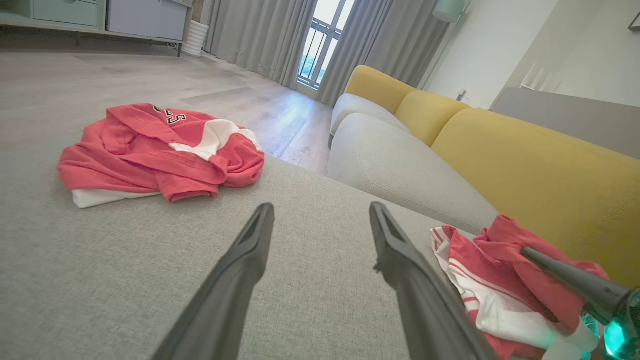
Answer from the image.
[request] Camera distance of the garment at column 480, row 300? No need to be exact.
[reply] 0.23m
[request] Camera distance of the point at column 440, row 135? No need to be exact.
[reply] 1.57m
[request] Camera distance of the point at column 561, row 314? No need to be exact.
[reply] 0.21m
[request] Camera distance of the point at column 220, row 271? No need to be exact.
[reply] 0.07m
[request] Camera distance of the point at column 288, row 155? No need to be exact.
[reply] 1.41m
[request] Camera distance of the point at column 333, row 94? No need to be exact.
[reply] 3.54m
